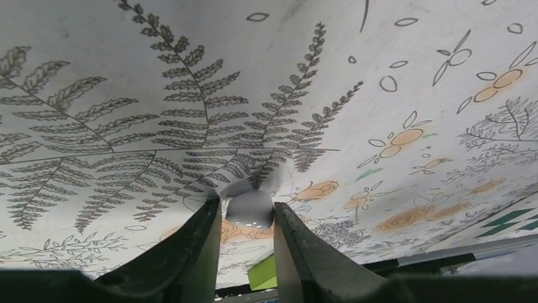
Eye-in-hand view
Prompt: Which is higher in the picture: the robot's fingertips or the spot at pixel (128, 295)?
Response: the robot's fingertips

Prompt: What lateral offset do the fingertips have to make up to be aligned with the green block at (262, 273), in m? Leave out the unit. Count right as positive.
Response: 0.010

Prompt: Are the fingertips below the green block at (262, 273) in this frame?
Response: no

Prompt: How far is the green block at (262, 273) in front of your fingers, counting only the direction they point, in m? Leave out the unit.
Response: 0.019

